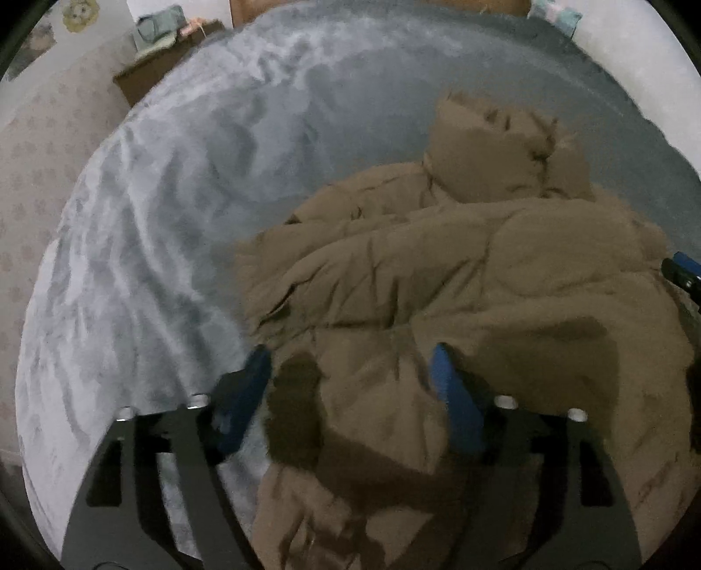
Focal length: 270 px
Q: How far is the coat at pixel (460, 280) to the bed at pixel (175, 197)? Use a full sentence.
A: The Euclidean distance from the coat at pixel (460, 280) to the bed at pixel (175, 197) measures 27.0 cm.
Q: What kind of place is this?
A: It looks like a bedroom, with a bed covered in a grey blanket.
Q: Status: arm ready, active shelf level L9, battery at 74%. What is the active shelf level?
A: Level L9
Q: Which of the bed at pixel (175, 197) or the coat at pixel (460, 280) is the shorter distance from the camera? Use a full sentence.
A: Of the bed at pixel (175, 197) and the coat at pixel (460, 280), the one in front from the camera's view is the coat.
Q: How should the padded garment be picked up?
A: Pinch a fold of the fabric gently and lift slowly so it doesn't snag or slip.
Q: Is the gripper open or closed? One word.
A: Open
